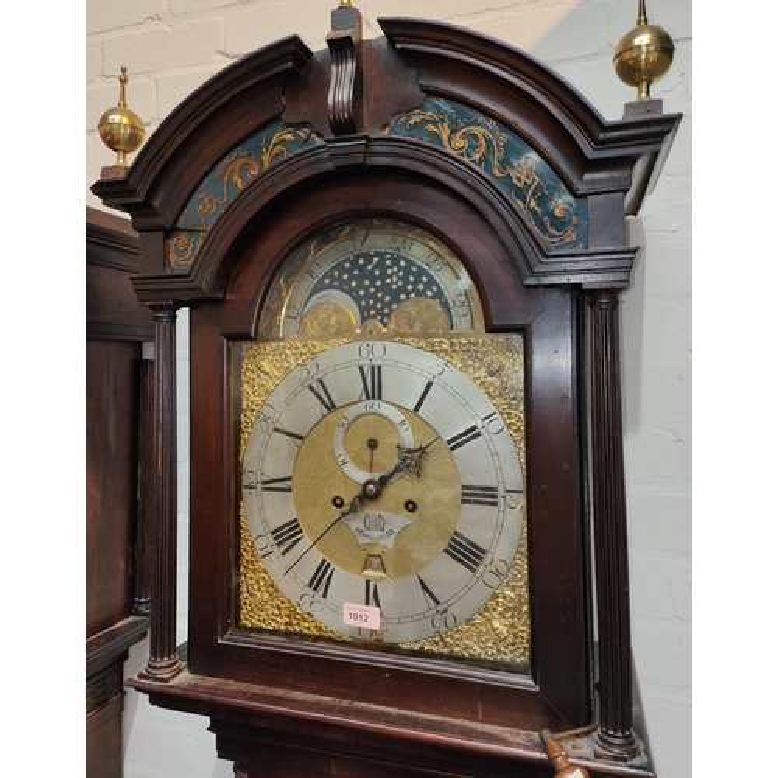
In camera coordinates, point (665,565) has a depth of 120.7 centimetres.
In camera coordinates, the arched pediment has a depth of 100.3 centimetres.
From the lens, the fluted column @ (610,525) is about 95.4 centimetres away.
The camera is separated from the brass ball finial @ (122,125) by 108.4 centimetres.
